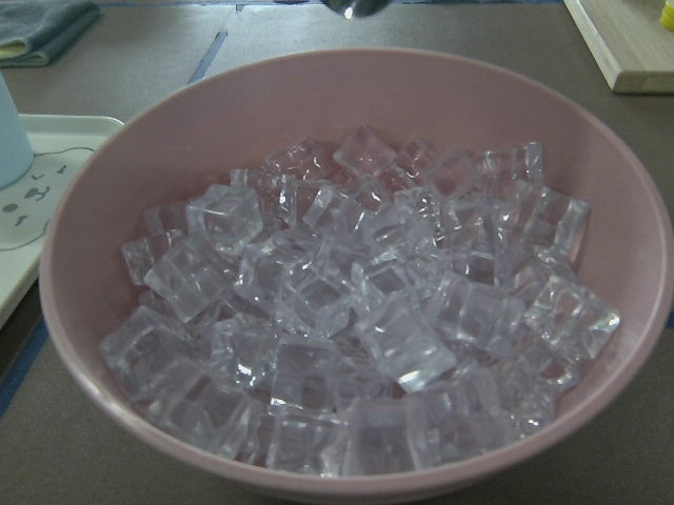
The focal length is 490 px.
the spot at pixel (503, 421) z-depth (cm): 13.9
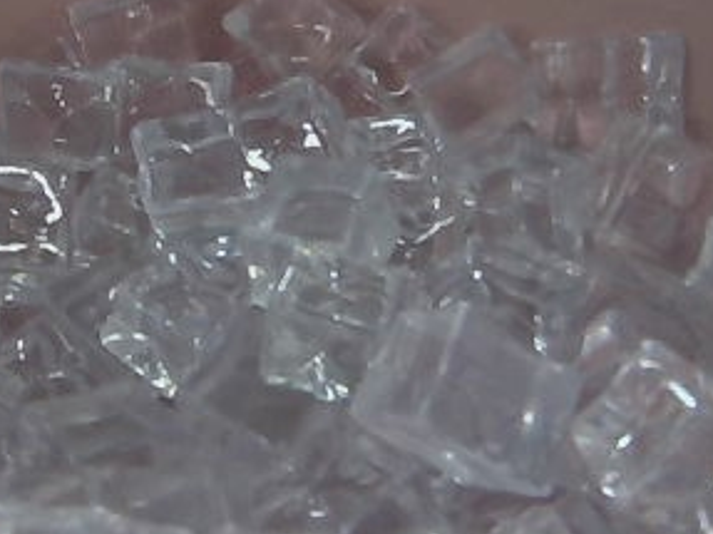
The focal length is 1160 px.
the spot at pixel (13, 373) z-depth (cm): 20.6
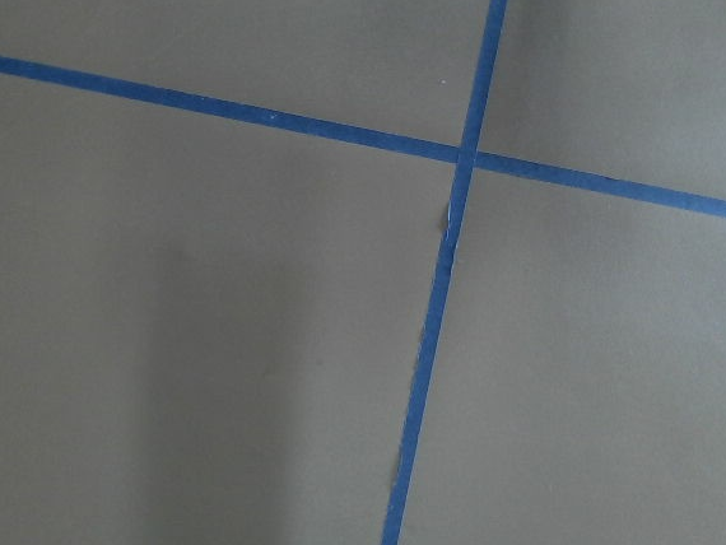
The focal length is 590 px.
the spot at pixel (694, 352) z-depth (cm): 35.6
